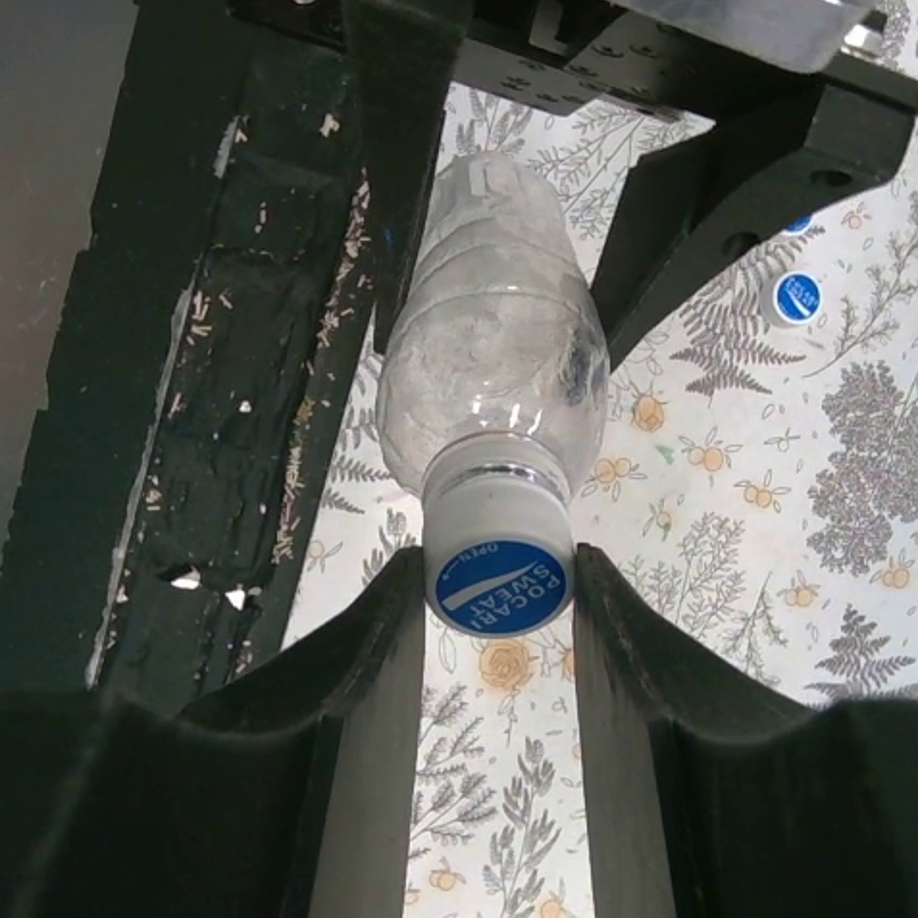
**Regarding the picture, is the cap at column 499, row 541 down or up from the bottle at column 495, row 374?**
Down.

**In the robot's view, is the cap at column 499, row 541 wider than 1 centimetre?**
Yes.

**The blue label at column 499, row 589 doesn't move. Which direction in the frame, up or down, does the bottle at column 495, row 374 have to travel to reach it?**
Down.

